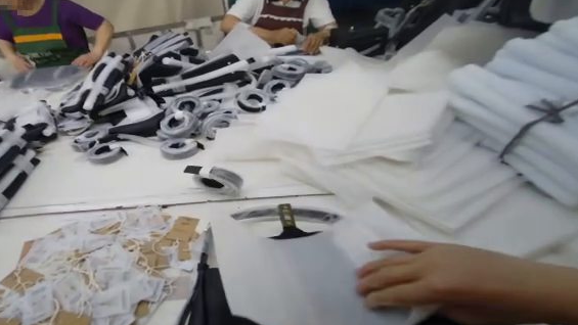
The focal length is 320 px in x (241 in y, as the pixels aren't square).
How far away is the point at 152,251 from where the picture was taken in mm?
457

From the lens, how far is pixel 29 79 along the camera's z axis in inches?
49.52

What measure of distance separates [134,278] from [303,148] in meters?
0.403

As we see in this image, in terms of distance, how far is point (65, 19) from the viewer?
1.266 m

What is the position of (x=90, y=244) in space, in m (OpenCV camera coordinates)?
(-0.324, 0.181, 0.455)

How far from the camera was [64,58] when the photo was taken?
4.375 feet

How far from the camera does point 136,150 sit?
732mm

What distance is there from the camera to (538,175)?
0.567 m

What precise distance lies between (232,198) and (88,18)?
150.6cm

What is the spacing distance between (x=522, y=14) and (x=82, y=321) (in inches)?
43.46

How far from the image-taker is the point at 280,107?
717 mm

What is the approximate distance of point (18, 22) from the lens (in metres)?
1.181

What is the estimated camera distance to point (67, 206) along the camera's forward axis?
0.550 meters

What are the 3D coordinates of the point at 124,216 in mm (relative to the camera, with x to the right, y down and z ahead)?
(-303, 134, 532)

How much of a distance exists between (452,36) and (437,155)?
50.6cm

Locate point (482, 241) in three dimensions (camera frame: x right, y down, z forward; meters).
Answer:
(0.246, 0.142, 0.517)
